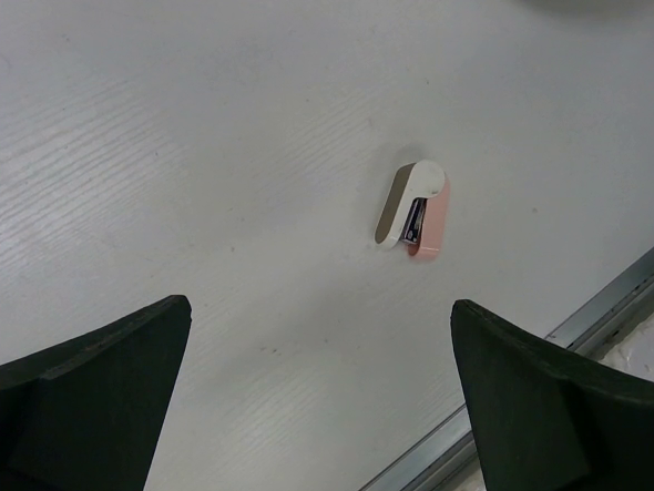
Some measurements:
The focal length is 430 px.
quick q: the point at <32, 358> farther from cam than the point at <266, 445>?
1: No 2: Yes
1
Give an estimate of the distance between the point at <266, 445> and the point at <571, 91>.
1: 35 cm 2: 66 cm
1
What's the additional depth of the point at <579, 196> compared with the point at <435, 192>?
1: 6 cm 2: 3 cm
1
I'm trying to figure out how much farther back the point at <571, 91> is than the point at <292, 336>. Any idea?
1: 5 cm 2: 3 cm
1
I need the actual distance from the point at <292, 336> to the point at <32, 358>, not the on-screen one.
1: 21 cm 2: 34 cm
1
How far apart are the point at <435, 192> and the point at <474, 248> in real space, point to point?
1: 4 cm 2: 1 cm 3: 7 cm 4: 2 cm
3
Where along the depth axis is the point at <474, 248>, counting from the camera?
1: 51 cm 2: 21 cm 3: 32 cm 4: 81 cm
3
